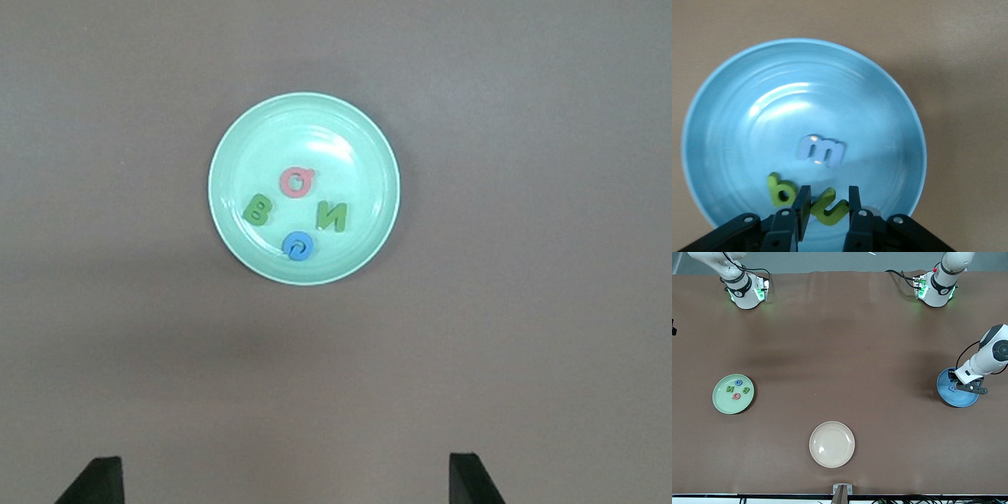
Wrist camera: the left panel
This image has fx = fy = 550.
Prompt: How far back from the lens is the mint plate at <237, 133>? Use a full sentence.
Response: From where the picture was taken, the mint plate at <237, 133> is about 0.567 meters away.

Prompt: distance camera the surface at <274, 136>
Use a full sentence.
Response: The estimated depth of the surface at <274, 136> from the camera is 0.581 meters.

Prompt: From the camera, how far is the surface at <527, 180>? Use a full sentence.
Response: The scene depth at the surface at <527, 180> is 0.594 meters.

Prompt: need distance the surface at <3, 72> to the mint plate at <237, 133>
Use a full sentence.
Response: The distance from the surface at <3, 72> to the mint plate at <237, 133> is 0.261 meters.

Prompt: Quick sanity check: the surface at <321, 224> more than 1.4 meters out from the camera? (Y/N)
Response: N

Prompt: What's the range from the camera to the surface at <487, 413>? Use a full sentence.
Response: The distance between the camera and the surface at <487, 413> comes out to 0.635 meters.

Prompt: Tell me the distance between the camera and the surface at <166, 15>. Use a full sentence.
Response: The camera is separated from the surface at <166, 15> by 0.568 meters.

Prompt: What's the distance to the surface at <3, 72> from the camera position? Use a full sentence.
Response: The picture puts the surface at <3, 72> at a depth of 0.576 meters.

